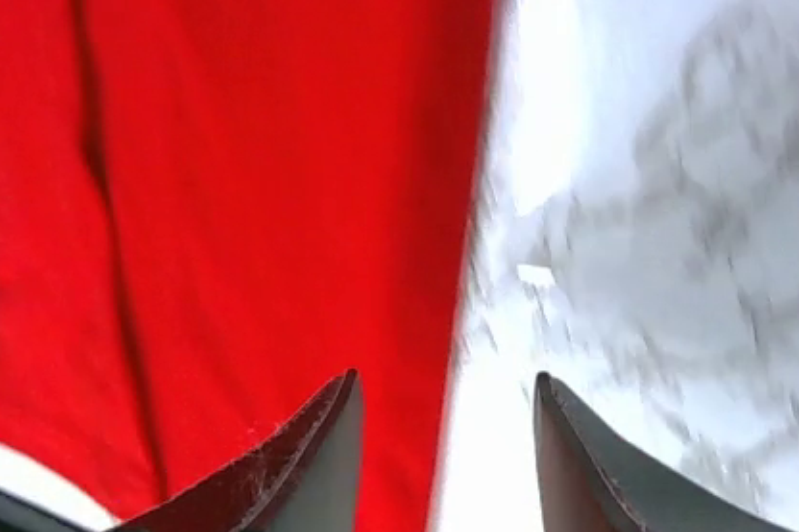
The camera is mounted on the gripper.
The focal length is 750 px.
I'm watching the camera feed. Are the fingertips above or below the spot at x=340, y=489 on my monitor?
The fingertips appear above the spot at x=340, y=489 in the photo.

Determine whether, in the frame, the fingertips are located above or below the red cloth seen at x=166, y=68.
The fingertips appear below the red cloth seen at x=166, y=68 in the frame.

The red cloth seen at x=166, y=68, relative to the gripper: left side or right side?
Left for the red cloth.

